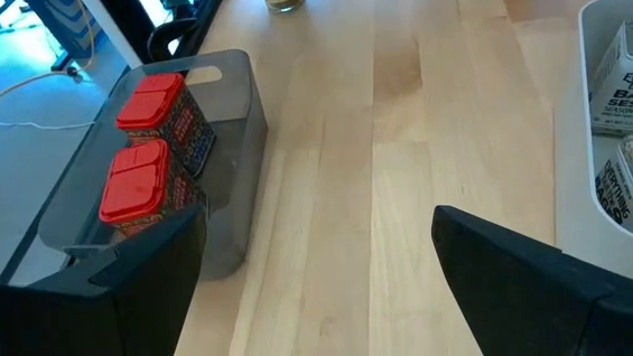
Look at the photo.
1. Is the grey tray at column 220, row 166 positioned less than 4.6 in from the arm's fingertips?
No.
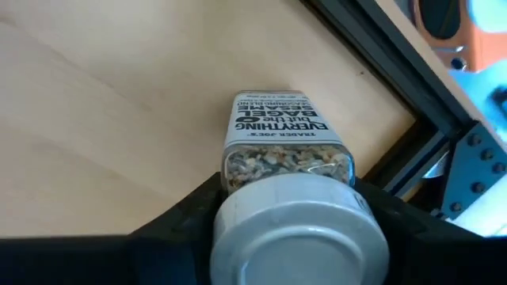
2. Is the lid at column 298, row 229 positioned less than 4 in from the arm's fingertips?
Yes.
